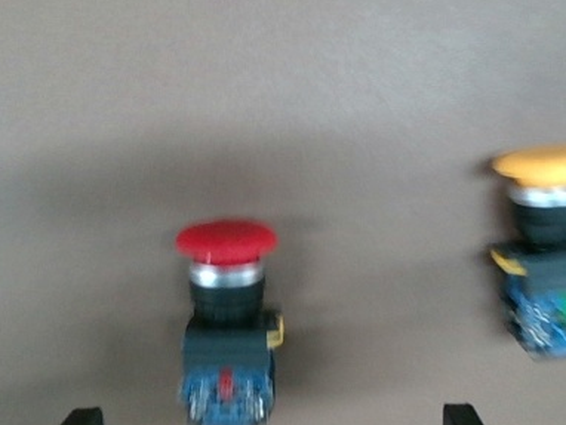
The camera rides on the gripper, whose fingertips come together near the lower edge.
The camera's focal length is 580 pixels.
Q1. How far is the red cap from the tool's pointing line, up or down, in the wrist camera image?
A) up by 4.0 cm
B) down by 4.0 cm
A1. A)

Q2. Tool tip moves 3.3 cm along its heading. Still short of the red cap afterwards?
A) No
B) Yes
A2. B)

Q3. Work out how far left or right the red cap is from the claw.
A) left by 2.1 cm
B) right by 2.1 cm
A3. A)

